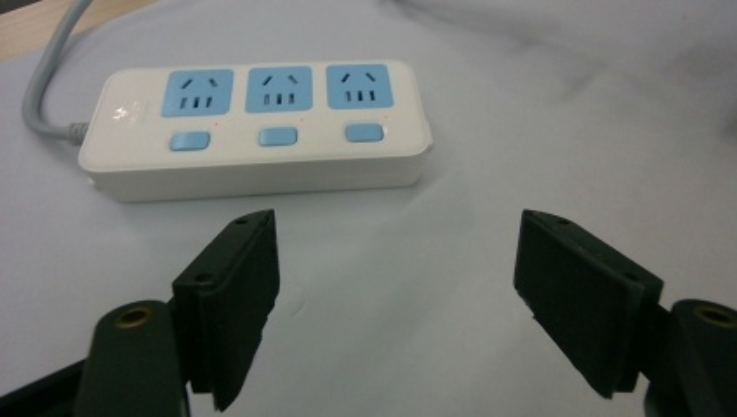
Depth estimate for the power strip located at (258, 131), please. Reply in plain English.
That's 18.7 cm.
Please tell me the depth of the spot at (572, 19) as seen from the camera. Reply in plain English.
Somewhere near 30.0 cm.
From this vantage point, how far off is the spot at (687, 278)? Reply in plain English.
18.8 cm from the camera.
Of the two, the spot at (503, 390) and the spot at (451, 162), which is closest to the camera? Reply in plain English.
The spot at (503, 390) is in front.
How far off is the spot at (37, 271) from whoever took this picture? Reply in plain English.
Its depth is about 17.6 cm.
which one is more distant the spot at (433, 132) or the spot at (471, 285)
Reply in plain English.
The spot at (433, 132) is more distant.
